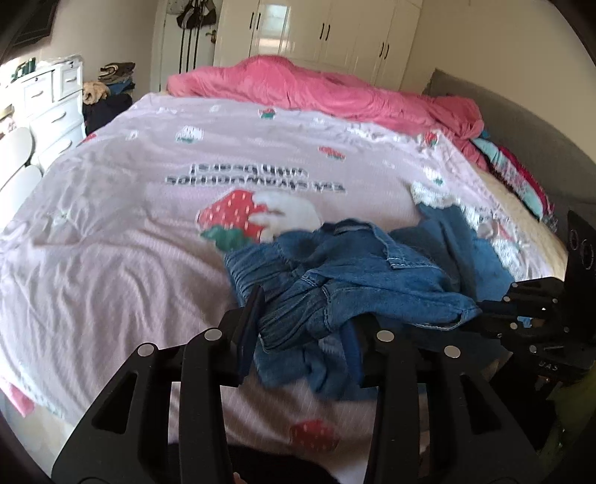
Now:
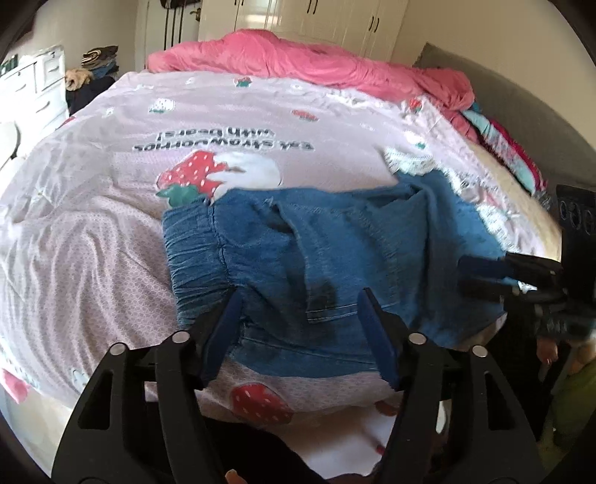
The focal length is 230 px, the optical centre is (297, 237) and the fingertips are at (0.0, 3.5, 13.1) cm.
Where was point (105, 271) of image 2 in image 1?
[153, 314]
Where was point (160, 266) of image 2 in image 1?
[217, 313]
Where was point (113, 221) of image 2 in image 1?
[157, 261]
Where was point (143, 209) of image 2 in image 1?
[189, 251]
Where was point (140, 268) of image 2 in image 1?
[195, 315]
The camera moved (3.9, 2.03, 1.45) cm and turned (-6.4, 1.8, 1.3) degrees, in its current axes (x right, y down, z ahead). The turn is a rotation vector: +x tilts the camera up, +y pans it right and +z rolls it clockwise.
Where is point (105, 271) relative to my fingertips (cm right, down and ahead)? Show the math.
Match in image 1: (153, 314)
Lens distortion: too large to triangulate
Estimated depth ≈ 13.8 cm
Right of the camera ≈ -15.8 cm
Down from the camera ≈ 2.8 cm
Offset = (right, down, depth) − fingertips = (-15.8, 2.8, 13.8) − (0.0, 3.5, 13.1) = (-15.8, -0.7, 0.7) cm
Would closing now pinch that exact spot? no
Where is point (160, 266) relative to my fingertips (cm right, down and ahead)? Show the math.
Match in image 1: (217, 313)
Lens distortion: too large to triangulate
Estimated depth ≈ 15.5 cm
Right of the camera ≈ -10.6 cm
Down from the camera ≈ 2.2 cm
Offset = (right, down, depth) − fingertips = (-10.6, 2.2, 15.5) − (0.0, 3.5, 13.1) = (-10.6, -1.3, 2.4) cm
Would closing now pinch that exact spot? no
